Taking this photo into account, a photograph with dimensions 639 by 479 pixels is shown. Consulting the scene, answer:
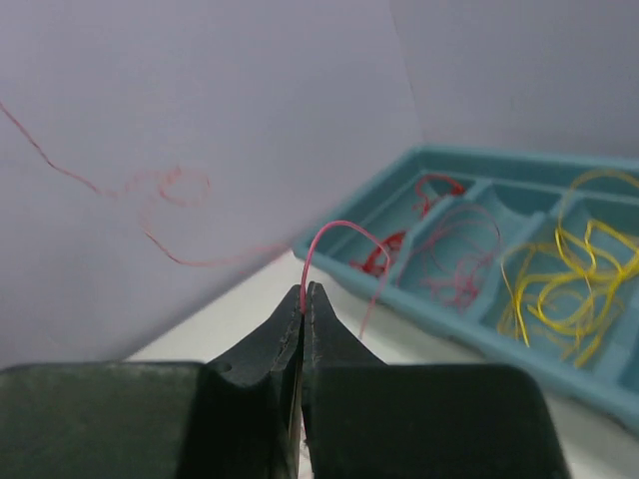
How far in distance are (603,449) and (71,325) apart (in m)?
0.68

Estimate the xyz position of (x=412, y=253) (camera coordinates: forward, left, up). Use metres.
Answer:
(0.495, -0.115, -0.015)

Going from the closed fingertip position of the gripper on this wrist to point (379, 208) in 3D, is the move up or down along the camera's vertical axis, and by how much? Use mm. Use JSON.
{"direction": "up", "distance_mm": 72}

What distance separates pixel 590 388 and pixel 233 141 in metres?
0.54

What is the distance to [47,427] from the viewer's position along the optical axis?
3.1 cm

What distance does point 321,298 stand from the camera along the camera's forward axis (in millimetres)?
125

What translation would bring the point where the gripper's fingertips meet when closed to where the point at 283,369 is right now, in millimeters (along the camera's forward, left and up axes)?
(-76, 2, -5)

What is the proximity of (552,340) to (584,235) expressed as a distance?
15.4 centimetres

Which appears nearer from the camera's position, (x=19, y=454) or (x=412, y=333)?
(x=19, y=454)

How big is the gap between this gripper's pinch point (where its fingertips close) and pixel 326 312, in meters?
0.04

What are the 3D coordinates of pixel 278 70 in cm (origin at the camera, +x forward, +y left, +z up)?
(60.8, 6.7, 26.6)

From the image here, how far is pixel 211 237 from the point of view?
654 millimetres

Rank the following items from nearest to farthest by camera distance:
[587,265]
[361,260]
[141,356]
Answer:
[587,265]
[361,260]
[141,356]

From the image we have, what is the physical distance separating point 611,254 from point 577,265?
0.04 metres

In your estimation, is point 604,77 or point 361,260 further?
point 361,260

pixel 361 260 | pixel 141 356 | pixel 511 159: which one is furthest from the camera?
pixel 141 356

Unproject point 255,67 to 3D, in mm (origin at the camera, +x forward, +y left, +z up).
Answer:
(590, 99, 263)

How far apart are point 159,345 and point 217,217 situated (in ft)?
0.76

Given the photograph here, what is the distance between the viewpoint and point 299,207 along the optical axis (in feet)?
2.34

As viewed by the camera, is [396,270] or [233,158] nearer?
[396,270]

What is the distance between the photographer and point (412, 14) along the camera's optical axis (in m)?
0.62

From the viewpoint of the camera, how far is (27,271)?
544 mm

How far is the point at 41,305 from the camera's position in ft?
1.87

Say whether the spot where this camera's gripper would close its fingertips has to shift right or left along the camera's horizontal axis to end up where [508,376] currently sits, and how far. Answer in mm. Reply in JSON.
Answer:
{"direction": "right", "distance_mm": 21}

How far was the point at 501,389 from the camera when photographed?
32 millimetres

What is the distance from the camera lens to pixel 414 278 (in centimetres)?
49.7

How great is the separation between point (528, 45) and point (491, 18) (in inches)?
2.46
